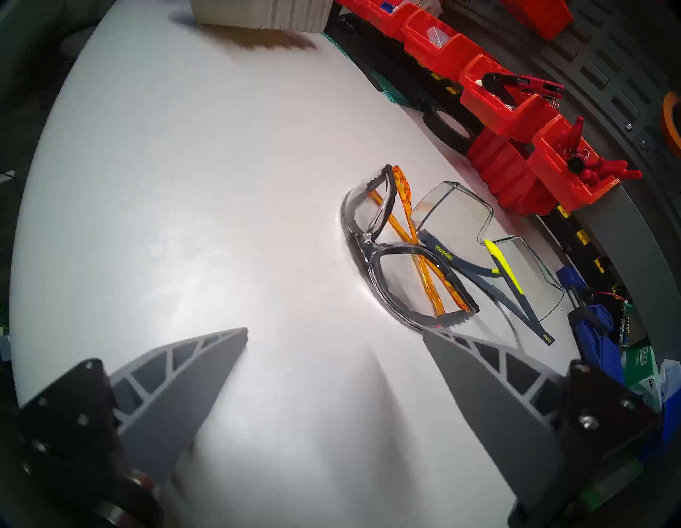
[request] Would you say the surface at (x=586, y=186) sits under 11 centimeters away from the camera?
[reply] No
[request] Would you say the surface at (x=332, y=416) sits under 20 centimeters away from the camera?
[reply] Yes
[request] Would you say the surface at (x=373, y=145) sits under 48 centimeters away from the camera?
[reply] Yes
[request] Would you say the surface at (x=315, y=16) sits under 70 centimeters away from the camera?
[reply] Yes
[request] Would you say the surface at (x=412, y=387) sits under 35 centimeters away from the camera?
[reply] Yes
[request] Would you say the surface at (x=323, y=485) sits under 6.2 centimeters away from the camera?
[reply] No
